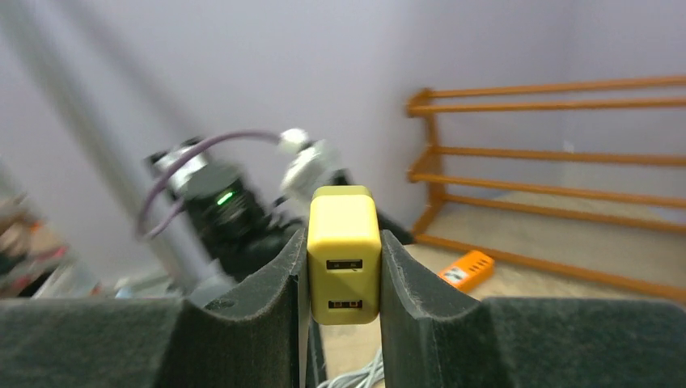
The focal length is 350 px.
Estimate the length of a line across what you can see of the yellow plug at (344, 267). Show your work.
Real span ≈ 5.3 cm
Edge pixels: (344, 186), (344, 324)
Span in pixels = 324 − 186 = 138 px
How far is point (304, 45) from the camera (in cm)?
68.8
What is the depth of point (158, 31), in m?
0.587
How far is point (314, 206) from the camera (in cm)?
13.4
